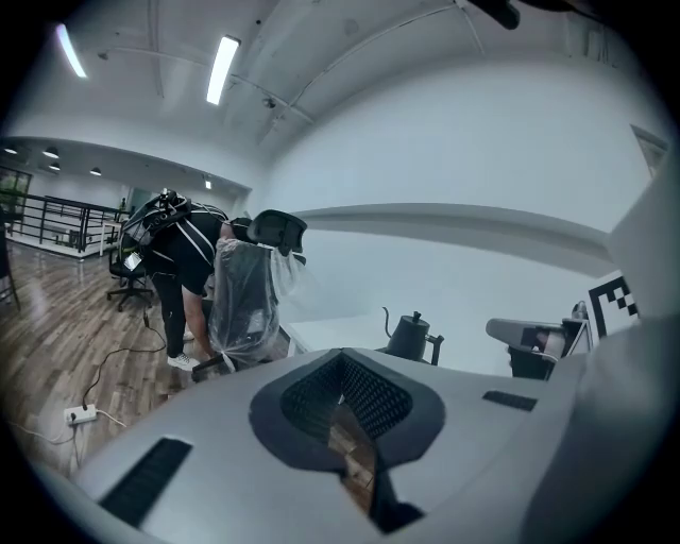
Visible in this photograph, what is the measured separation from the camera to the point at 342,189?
1.204 m

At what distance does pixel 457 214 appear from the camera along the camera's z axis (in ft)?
2.351

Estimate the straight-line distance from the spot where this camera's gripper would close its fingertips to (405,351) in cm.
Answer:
46.4

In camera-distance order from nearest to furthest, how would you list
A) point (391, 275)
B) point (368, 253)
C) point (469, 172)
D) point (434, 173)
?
point (469, 172)
point (434, 173)
point (391, 275)
point (368, 253)

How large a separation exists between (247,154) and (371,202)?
324.4 cm

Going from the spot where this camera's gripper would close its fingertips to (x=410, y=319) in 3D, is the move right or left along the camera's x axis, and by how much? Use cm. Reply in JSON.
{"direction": "right", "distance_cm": 23.2}

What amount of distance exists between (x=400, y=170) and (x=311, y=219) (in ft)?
3.702

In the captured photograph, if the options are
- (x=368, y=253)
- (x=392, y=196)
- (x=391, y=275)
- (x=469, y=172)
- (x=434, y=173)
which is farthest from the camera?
(x=368, y=253)

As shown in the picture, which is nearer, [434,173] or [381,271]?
[434,173]

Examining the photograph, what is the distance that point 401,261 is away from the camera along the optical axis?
3.203 ft

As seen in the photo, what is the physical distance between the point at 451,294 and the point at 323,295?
1017 millimetres

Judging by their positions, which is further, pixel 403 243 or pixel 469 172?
pixel 403 243

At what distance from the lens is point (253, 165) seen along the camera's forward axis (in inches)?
106.61

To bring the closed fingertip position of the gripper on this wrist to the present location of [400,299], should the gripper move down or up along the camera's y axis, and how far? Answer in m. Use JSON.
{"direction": "down", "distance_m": 0.118}

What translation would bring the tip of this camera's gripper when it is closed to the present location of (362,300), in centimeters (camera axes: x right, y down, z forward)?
(15.1, 15.5, 103.1)

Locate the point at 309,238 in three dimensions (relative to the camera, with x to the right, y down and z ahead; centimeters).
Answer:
(-34.2, -36.2, 171.7)

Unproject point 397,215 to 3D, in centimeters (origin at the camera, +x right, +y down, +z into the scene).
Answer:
(38.8, -38.4, 102.4)

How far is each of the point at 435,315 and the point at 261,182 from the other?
3.742m

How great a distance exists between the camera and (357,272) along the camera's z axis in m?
1.206

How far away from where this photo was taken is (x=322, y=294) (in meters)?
1.452

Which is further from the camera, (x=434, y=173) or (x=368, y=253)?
(x=368, y=253)

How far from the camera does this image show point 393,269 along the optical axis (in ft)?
3.300

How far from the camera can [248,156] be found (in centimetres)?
257.8

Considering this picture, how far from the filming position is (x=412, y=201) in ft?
2.599

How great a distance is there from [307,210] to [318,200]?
0.599ft

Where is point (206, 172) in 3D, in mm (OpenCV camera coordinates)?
(-2503, -1847, 2180)

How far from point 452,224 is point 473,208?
17.7cm
